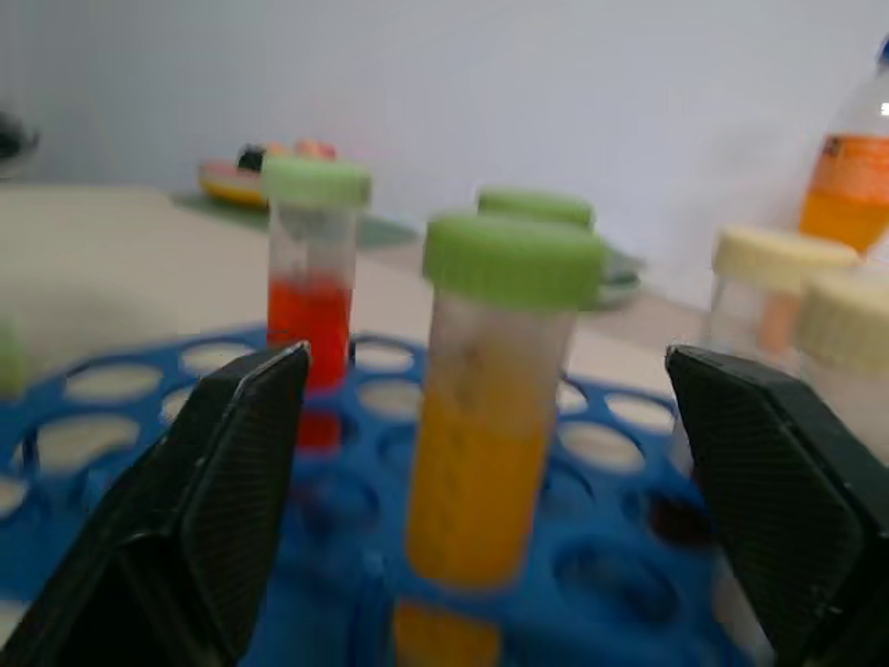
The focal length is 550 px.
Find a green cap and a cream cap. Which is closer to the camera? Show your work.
Green cap: pixel (507, 263), depth: about 8.9 cm
Cream cap: pixel (775, 260), depth: about 14.2 cm
Compare the depths: 8.9 < 14.2
Closer: green cap
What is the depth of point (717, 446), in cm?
8.3
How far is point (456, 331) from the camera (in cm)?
9.9
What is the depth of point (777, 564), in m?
0.067
